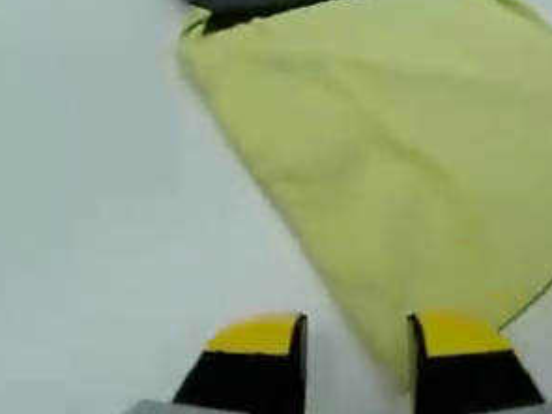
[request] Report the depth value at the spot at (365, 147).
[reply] 19.9cm
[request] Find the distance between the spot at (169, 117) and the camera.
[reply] 20.1cm
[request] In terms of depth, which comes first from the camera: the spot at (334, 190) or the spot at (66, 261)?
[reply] the spot at (66, 261)
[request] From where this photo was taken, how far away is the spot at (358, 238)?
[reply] 17.0cm
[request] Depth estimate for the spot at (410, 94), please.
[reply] 22.6cm
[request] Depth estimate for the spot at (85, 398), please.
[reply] 12.3cm
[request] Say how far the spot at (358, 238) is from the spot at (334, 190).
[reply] 2.7cm
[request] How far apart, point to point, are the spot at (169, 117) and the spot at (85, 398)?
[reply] 14.3cm
